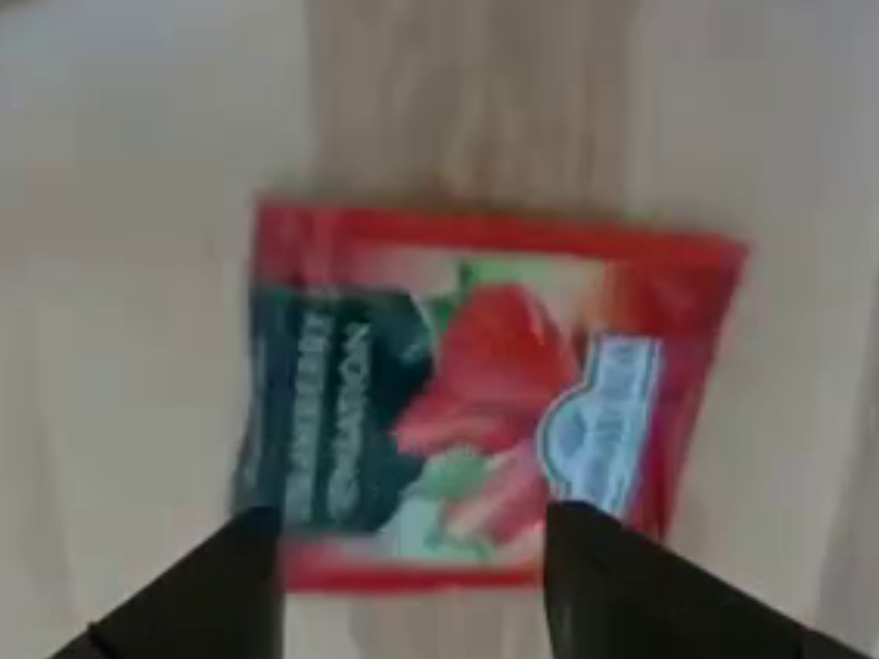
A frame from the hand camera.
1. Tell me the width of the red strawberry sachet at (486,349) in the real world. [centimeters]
about 7 centimeters
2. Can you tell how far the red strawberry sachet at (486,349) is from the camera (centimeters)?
about 16 centimeters
